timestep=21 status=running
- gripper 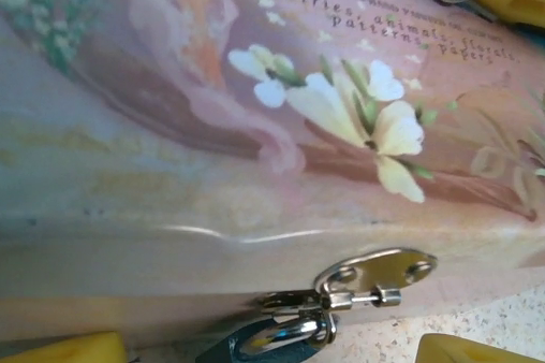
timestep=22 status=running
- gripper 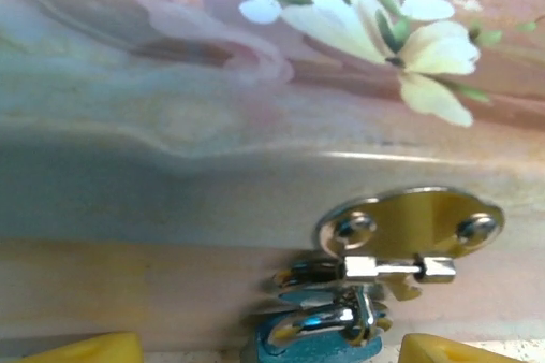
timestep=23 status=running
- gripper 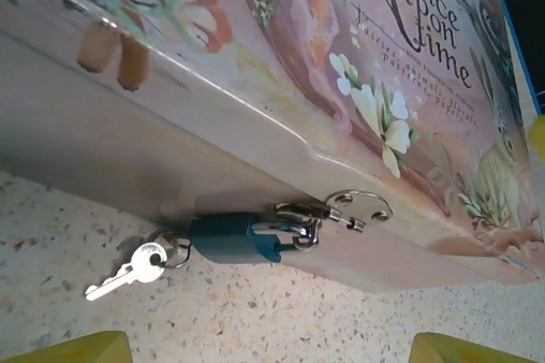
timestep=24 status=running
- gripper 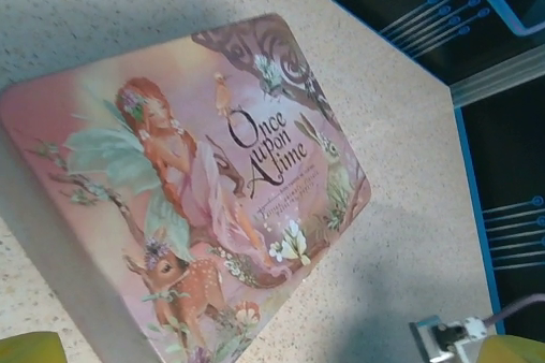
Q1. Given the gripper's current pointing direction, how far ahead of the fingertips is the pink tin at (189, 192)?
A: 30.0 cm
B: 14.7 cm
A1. B

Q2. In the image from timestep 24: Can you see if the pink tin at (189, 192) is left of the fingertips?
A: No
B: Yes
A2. B

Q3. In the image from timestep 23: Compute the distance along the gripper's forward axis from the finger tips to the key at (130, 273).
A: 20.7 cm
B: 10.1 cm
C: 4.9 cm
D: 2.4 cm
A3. C

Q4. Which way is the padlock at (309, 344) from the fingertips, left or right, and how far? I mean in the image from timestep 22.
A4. Right: 0.9 cm.

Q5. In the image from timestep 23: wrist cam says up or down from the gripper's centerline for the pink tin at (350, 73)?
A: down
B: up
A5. B

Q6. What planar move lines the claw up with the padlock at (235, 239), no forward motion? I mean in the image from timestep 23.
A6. Left: 1.1 cm / up: 0.1 cm.

